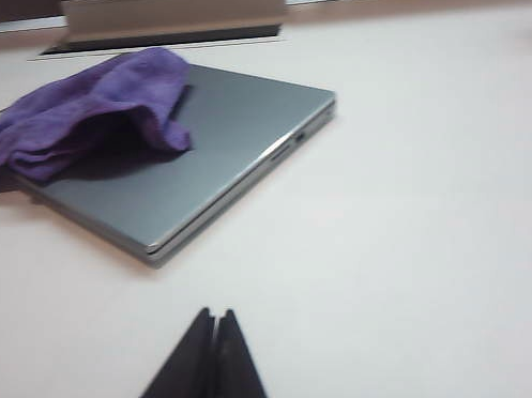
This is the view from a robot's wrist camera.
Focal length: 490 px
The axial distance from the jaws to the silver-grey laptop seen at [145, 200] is 0.21 meters.
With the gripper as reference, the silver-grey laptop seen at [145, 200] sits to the left.
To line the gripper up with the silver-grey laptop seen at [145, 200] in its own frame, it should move 0.08 meters left and 0.14 meters down.
